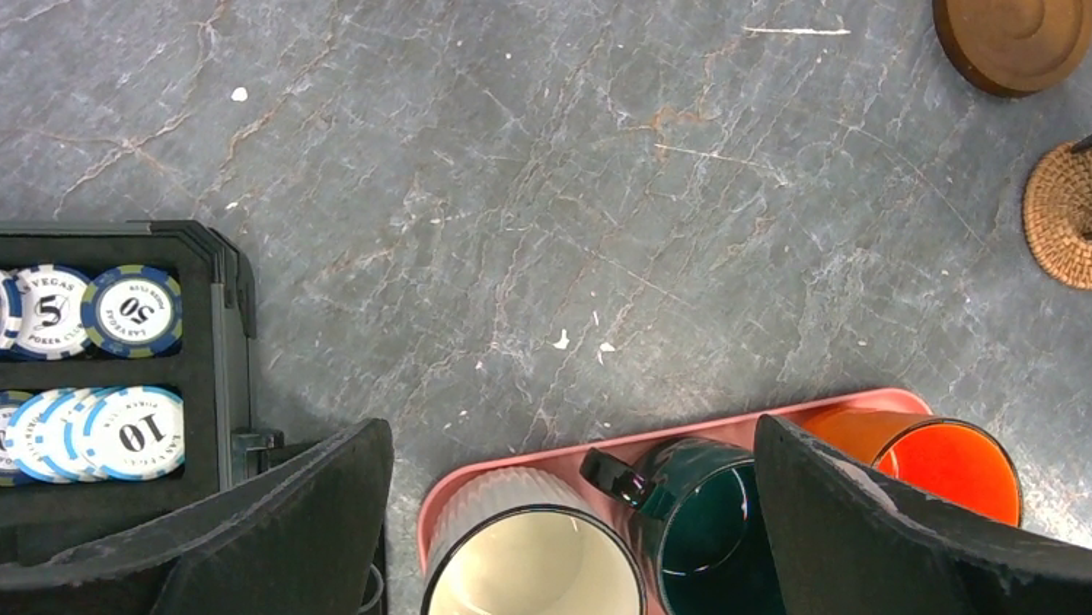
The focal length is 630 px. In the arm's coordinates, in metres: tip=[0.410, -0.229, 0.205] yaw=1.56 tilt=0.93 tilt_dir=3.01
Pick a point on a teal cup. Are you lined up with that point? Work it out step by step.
Teal cup: at (685, 491)
Spot straight below the gripper: (513, 398)
Offset right in the image ≈ 0.066 m
Offset up in the image ≈ -0.036 m
Image right, in the arm's axes = (cos(yaw), sin(yaw)) = (cos(1.56), sin(1.56)) = (0.011, 1.000)
Image up, in the arm's axes = (-sin(yaw), cos(yaw)) = (-1.000, 0.011)
Move = offset right * image right + offset up * image up = 0.066 * (0.011, 1.000) + (-0.036) * (-1.000, 0.011) = (0.037, 0.066) m
Target = tip + move = (0.410, -0.229) + (0.037, 0.066) = (0.447, -0.163) m
Length of the move = sqrt(0.037^2 + 0.066^2) = 0.076 m
Lined up (within 0.02 m)? 0.076 >= 0.02, so no
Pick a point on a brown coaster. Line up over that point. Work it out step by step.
Brown coaster: at (1015, 42)
Spot straight below the gripper: (513, 398)
Offset right in the image ≈ 0.312 m
Offset up in the image ≈ 0.218 m
Image right, in the arm's axes = (cos(yaw), sin(yaw)) = (cos(1.56), sin(1.56)) = (0.011, 1.000)
Image up, in the arm's axes = (-sin(yaw), cos(yaw)) = (-1.000, 0.011)
Move = offset right * image right + offset up * image up = 0.312 * (0.011, 1.000) + 0.218 * (-1.000, 0.011) = (-0.215, 0.314) m
Target = tip + move = (0.410, -0.229) + (-0.215, 0.314) = (0.195, 0.085) m
Length of the move = sqrt((-0.215)^2 + 0.314^2) = 0.381 m
Already lined up (within 0.02 m)? 0.381 >= 0.02, so no
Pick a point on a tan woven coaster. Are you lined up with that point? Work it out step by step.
Tan woven coaster: at (1088, 190)
Spot straight below the gripper: (513, 398)
Offset right in the image ≈ 0.374 m
Offset up in the image ≈ 0.131 m
Image right, in the arm's axes = (cos(yaw), sin(yaw)) = (cos(1.56), sin(1.56)) = (0.011, 1.000)
Image up, in the arm's axes = (-sin(yaw), cos(yaw)) = (-1.000, 0.011)
Move = offset right * image right + offset up * image up = 0.374 * (0.011, 1.000) + 0.131 * (-1.000, 0.011) = (-0.127, 0.375) m
Target = tip + move = (0.410, -0.229) + (-0.127, 0.375) = (0.283, 0.146) m
Length of the move = sqrt((-0.127)^2 + 0.375^2) = 0.396 m
Lined up (within 0.02 m)? 0.396 >= 0.02, so no
